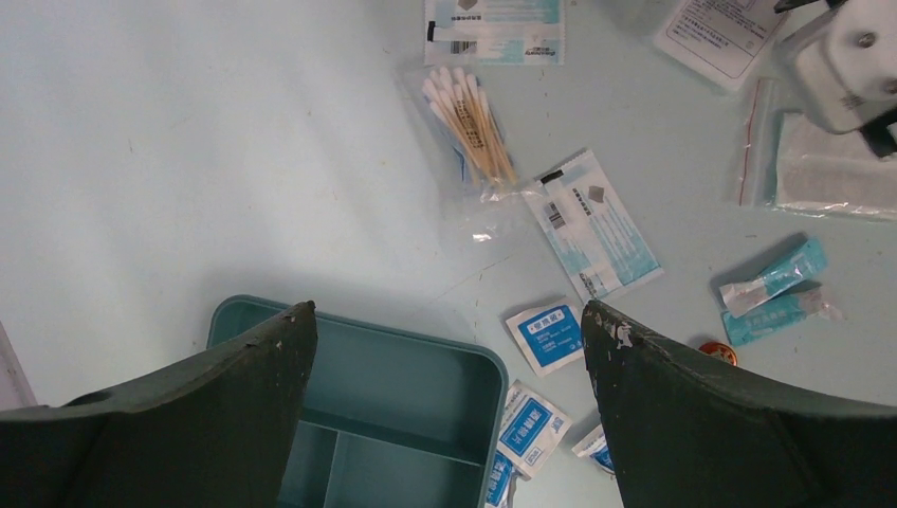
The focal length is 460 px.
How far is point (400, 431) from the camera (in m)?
0.34
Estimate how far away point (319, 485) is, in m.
0.34
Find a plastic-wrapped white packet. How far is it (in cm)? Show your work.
Position in the image: (536, 423)
Edges: (506, 455), (545, 400)
Apparent size = √((545 − 506)² + (455 − 400)²) = 67 px
Physical size ≈ 4.9 cm
Depth = focal length × physical size ÷ apparent size = 460 × 4.9 ÷ 67 = 33.6 cm
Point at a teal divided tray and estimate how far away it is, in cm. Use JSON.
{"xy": [397, 433], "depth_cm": 32.9}
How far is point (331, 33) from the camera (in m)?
0.35
